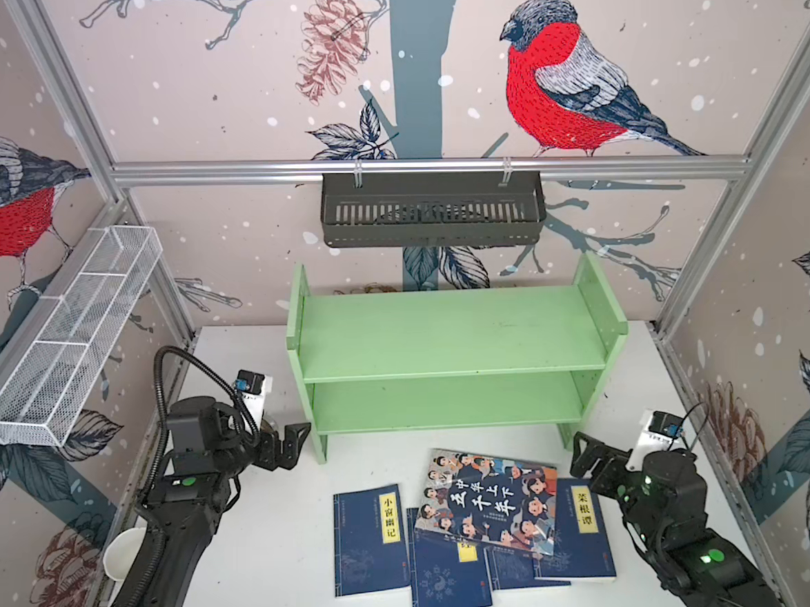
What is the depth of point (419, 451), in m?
0.990
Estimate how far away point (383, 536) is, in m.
0.883
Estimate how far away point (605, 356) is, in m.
0.796
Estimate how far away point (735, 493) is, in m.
1.002
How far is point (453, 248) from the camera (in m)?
1.110
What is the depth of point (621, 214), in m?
1.042
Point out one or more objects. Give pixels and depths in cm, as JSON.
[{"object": "black hanging wire basket", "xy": [442, 209], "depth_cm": 107.4}]
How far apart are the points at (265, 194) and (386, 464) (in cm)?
59.4
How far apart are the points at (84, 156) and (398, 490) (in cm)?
82.8
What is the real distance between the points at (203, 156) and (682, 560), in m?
0.987
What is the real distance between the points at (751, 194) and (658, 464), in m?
0.682
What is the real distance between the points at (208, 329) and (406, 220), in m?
0.553
